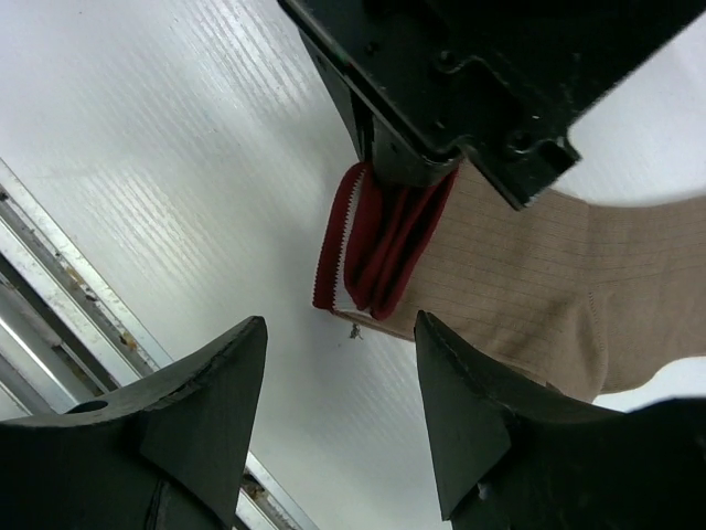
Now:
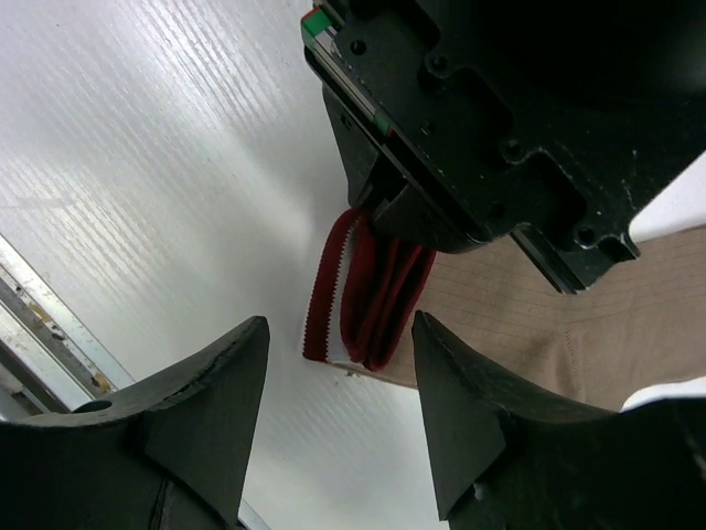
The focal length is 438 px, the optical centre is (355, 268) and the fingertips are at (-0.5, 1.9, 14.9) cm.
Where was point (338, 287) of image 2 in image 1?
[345, 238]
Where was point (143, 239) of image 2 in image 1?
[157, 204]
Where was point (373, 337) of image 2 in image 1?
[378, 284]
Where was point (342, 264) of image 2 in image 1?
[349, 216]
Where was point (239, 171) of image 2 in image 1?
[245, 139]
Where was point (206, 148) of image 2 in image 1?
[212, 119]
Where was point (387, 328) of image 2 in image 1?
[393, 275]
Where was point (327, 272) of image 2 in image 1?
[335, 225]
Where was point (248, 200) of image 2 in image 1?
[253, 166]
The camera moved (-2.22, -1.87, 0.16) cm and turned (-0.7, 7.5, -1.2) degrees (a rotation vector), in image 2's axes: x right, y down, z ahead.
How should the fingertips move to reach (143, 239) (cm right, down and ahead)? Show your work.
In image 1: (157, 204)
Lens distortion: small
With the camera's turn undone = (157, 204) rotated by (0.7, -7.5, 1.2) degrees = (84, 189)
Shift in x = 84 − 143 = -59 px
Pixels from centre = 84 − 355 = -271 px
Depth = (focal length × move right − pixels from centre × move ahead) / shift = (438 × (-2.22) − (-271) × 0.16) / (-59) = (-972.36 − (-43.36)) / (-59) = -929 / (-59) = 15.7 cm
Right of the camera = (x − centre x) × depth / focal length = (143 − 355) × 15.7 / 438 = -7.6 cm
Down from the camera = (y − centre y) × depth / focal length = (239 − 268) × 15.7 / 438 = -1.0 cm
Offset = (right, down, depth) − fingertips = (-7.6, -1.0, 15.7) − (-0.5, 1.9, 14.9) = (-7.1, -2.9, 0.8) cm
Between the fingers? no
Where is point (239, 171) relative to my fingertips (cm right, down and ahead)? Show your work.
In image 1: (245, 139)
Lens distortion: small
With the camera's turn undone = (245, 139) rotated by (0.7, -7.5, 1.2) degrees = (184, 124)
Shift in x = 184 − 239 = -55 px
Pixels from centre = 184 − 355 = -171 px
Depth = (focal length × move right − pixels from centre × move ahead) / shift = (438 × (-2.22) − (-171) × 0.16) / (-55) = (-972.36 − (-27.36)) / (-55) = -945 / (-55) = 17.2 cm
Right of the camera = (x − centre x) × depth / focal length = (239 − 355) × 17.2 / 438 = -4.6 cm
Down from the camera = (y − centre y) × depth / focal length = (171 − 268) × 17.2 / 438 = -3.8 cm
Offset = (right, down, depth) − fingertips = (-4.6, -3.8, 17.2) − (-0.5, 1.9, 14.9) = (-4.1, -5.7, 2.3) cm
Between the fingers? no
